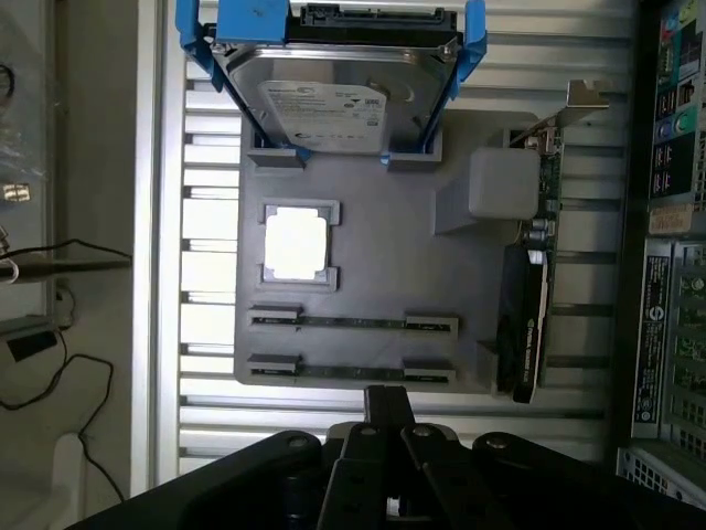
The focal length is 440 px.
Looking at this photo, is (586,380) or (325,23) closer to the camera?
(325,23)

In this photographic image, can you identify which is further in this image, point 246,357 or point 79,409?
point 79,409

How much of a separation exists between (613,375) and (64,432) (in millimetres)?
1469

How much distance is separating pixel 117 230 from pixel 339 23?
1.205 m

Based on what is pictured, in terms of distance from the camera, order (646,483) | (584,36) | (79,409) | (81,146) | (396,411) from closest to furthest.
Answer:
(396,411) → (646,483) → (584,36) → (81,146) → (79,409)

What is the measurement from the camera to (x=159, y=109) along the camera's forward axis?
0.330m

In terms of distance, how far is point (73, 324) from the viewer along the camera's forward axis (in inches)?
49.34

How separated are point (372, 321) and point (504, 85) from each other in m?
0.201

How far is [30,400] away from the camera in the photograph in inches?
49.94

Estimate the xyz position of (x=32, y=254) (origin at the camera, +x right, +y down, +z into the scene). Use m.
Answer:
(-0.333, -0.016, 0.448)

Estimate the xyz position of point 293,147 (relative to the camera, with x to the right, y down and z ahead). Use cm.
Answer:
(-3.9, -8.3, 29.5)

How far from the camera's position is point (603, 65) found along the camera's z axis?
0.319 m

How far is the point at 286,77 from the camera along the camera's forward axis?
7.40 inches

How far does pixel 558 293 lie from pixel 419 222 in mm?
119

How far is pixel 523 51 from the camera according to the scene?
1.049 feet

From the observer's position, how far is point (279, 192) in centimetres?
31.6

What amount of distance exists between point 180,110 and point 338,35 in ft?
0.674

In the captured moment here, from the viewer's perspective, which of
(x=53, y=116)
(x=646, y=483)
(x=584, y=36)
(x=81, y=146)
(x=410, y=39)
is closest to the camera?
(x=410, y=39)

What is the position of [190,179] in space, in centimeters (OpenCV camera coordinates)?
(-12.3, -6.9, 32.9)

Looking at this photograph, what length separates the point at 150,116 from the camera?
32.5 cm

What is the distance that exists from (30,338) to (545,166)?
1.456m

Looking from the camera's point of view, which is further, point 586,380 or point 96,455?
point 96,455

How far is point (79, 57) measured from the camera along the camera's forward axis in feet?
3.825
